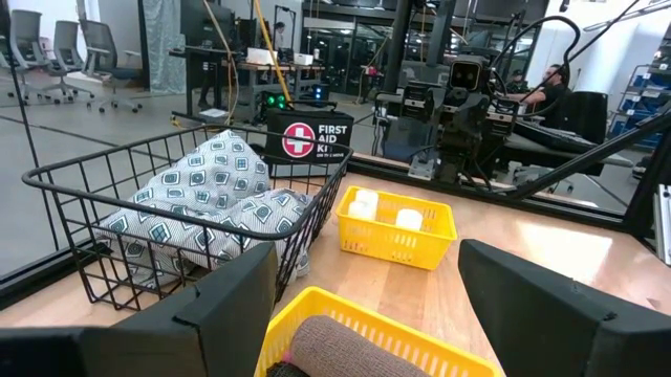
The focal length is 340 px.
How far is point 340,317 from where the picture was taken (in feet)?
0.92

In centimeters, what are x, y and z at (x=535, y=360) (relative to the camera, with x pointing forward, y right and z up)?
(7.3, 4.3, -3.7)

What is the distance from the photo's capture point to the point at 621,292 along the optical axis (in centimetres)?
45.5

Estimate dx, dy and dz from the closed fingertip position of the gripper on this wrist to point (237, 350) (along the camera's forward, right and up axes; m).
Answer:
(-0.035, -0.032, -0.016)

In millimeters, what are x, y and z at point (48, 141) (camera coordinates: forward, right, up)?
(2626, -2266, 392)

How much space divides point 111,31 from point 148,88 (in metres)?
0.71

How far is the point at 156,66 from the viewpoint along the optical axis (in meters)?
4.19

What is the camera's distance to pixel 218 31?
10.747ft

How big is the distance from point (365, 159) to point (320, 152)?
0.18 metres

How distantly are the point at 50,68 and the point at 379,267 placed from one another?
4480 mm

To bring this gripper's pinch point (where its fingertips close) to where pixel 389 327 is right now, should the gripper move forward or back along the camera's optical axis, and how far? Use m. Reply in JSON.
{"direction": "forward", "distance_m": 0.155}

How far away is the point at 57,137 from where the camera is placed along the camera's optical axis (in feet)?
9.02

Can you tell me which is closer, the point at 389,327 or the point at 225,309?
the point at 225,309

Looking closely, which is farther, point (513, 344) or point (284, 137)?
point (284, 137)

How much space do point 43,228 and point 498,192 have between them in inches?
81.01

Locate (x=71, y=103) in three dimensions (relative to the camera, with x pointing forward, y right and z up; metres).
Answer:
(3.732, -2.964, 0.989)

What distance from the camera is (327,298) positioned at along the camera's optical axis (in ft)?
0.93

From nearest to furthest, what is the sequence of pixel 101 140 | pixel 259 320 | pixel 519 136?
pixel 259 320 < pixel 519 136 < pixel 101 140

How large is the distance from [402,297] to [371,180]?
1.295 ft

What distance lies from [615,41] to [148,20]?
5.41 meters

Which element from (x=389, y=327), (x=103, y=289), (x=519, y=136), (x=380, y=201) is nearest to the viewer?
(x=389, y=327)

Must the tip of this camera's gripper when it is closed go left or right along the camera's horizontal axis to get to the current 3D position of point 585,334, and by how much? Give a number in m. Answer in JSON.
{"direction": "right", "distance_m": 0.034}

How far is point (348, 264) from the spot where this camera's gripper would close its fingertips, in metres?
0.33

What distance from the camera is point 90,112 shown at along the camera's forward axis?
11.479ft

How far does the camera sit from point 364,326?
27.3 centimetres

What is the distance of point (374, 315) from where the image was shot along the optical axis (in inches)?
10.65

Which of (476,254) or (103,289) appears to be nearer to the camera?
(476,254)
